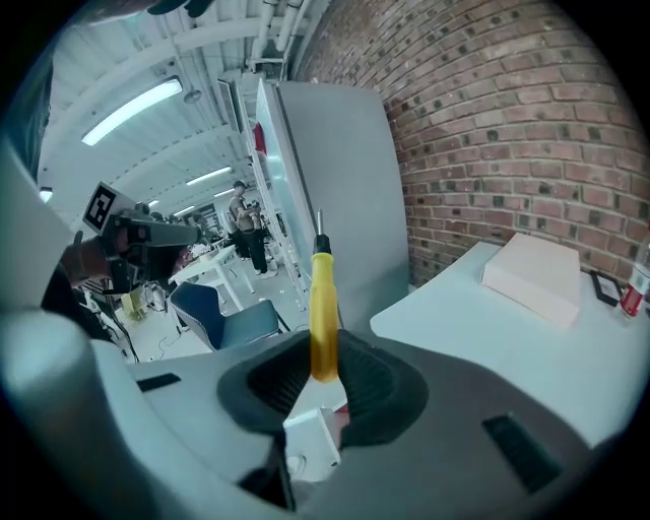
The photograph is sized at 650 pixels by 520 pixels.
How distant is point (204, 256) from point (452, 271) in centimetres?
185.9

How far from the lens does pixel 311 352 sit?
102 mm

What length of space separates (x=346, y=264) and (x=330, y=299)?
1.803 ft

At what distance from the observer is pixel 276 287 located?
7.307 feet

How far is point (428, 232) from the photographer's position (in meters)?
0.70

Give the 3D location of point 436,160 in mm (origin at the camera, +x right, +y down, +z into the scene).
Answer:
(491, -422, 512)

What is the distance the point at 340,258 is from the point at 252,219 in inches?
87.97

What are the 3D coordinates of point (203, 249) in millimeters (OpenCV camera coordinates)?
(-1207, -88, 1324)

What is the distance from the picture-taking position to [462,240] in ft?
1.77

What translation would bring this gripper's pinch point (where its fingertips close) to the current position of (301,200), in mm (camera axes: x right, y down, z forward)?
(-69, -253, 405)

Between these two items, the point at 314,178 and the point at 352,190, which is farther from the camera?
the point at 352,190

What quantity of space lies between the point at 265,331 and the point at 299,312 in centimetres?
78.8

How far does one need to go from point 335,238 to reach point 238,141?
148.63 inches

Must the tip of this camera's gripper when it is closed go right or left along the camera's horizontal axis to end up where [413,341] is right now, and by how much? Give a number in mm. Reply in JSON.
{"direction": "right", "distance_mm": 187}

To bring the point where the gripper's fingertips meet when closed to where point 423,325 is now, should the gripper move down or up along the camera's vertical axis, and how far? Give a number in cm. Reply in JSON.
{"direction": "down", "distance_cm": 9.1}

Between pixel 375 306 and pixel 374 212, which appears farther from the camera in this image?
pixel 375 306

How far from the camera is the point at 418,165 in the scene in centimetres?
59.7

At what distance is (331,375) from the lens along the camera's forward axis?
9.9cm

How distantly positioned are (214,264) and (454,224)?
184.1 centimetres

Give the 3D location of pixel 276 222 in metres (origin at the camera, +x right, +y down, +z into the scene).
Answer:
(-0.311, -0.236, 0.993)

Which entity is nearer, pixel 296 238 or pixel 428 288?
pixel 428 288

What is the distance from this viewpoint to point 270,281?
2475mm

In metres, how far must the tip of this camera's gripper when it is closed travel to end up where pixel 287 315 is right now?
1.61

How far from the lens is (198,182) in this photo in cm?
311.2

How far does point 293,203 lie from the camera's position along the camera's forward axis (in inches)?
21.03

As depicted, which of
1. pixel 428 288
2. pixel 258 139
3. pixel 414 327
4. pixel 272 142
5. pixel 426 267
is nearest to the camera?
pixel 414 327

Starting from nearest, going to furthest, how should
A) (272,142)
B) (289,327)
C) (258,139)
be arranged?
(272,142) < (258,139) < (289,327)
